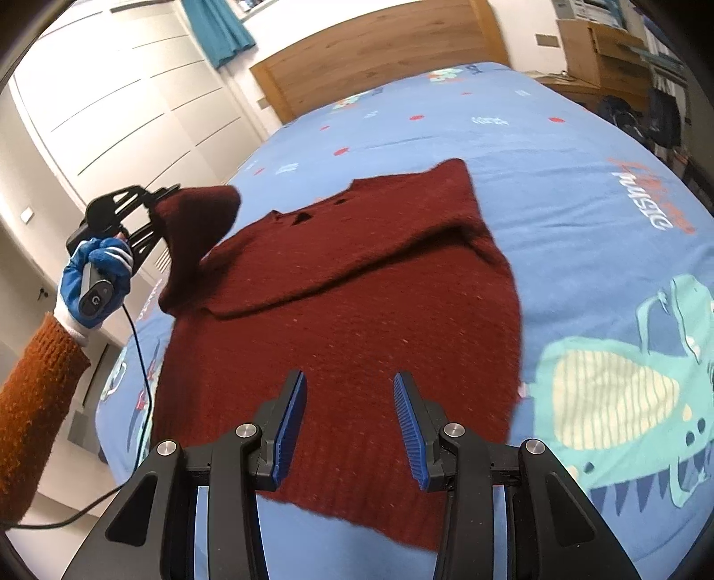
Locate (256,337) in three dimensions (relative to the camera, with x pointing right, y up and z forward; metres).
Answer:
(-0.114, -0.038, 0.312)

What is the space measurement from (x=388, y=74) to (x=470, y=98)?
3.068 feet

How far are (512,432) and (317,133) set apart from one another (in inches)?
42.09

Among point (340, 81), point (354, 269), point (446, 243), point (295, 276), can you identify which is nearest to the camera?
point (446, 243)

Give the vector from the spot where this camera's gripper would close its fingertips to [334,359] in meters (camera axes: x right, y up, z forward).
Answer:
(-0.018, -0.013, 0.118)

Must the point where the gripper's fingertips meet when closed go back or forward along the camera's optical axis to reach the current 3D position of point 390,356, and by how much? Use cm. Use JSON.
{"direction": "forward", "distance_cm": 9.6}

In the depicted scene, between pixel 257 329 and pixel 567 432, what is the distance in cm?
33.1

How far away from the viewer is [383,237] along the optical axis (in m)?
0.304

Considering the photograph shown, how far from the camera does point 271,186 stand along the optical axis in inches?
26.29

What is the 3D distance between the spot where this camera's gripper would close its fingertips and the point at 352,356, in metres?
0.112

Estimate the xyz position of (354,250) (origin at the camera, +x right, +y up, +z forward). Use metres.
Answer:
(0.002, 0.063, 0.316)

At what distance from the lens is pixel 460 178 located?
0.300 m

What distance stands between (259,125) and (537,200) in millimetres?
2073

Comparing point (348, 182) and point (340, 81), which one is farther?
point (340, 81)

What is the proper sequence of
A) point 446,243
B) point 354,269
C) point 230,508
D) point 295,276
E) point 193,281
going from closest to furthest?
point 230,508 → point 446,243 → point 354,269 → point 295,276 → point 193,281

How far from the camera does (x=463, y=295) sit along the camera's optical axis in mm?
222

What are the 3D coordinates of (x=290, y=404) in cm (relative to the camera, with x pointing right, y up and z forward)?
(-2.2, -3.5, 9.1)

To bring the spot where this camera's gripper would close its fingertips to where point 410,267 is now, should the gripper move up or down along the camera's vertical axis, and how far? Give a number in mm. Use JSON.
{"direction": "up", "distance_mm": 75}

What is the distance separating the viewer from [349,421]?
0.209 m

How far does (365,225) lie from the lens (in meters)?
0.336

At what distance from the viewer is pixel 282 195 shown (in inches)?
23.11

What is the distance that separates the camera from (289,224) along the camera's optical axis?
445mm

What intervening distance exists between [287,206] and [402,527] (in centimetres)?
54.9

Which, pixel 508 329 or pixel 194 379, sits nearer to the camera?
pixel 508 329

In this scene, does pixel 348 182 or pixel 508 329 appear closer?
pixel 508 329

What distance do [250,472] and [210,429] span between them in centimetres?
25.7

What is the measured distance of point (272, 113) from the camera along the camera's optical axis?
1588 mm
